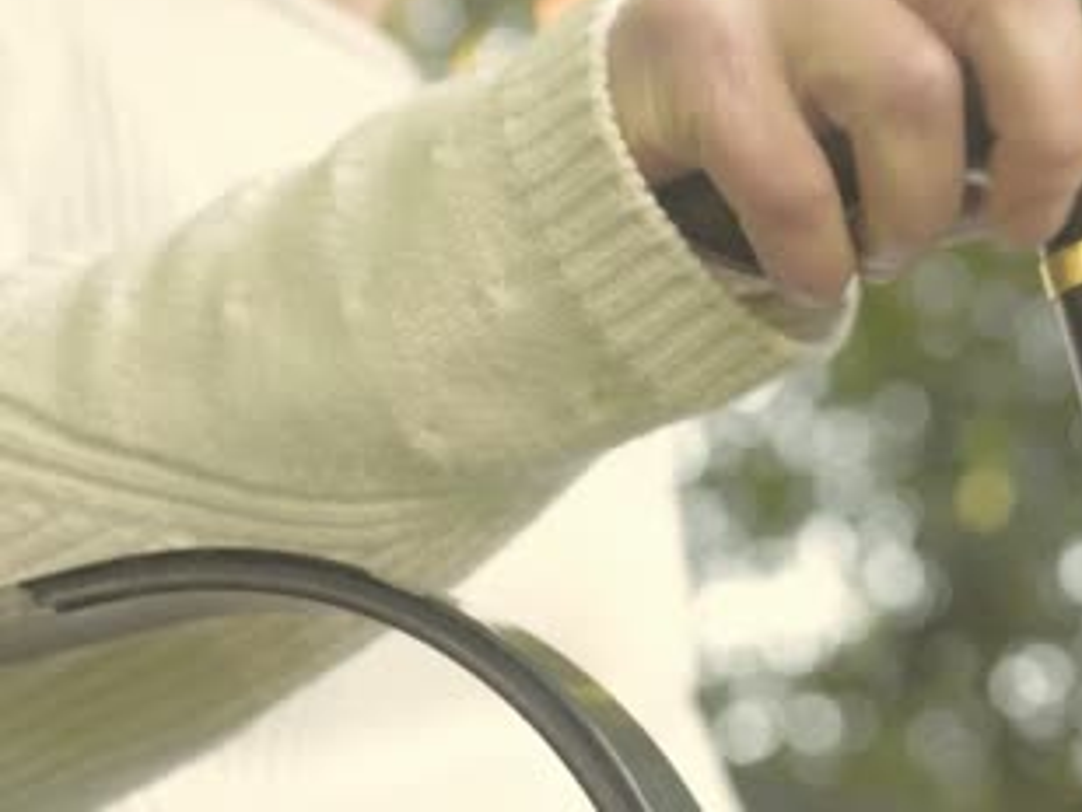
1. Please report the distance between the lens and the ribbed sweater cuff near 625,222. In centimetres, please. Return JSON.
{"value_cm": 62.8}
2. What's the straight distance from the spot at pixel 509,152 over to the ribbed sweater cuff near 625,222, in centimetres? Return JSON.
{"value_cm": 3.1}
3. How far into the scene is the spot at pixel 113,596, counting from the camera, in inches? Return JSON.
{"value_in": 24.1}
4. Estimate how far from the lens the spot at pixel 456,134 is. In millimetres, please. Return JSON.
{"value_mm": 656}
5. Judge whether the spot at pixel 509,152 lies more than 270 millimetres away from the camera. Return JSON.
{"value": true}
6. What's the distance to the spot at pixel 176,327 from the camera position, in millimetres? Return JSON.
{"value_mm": 682}
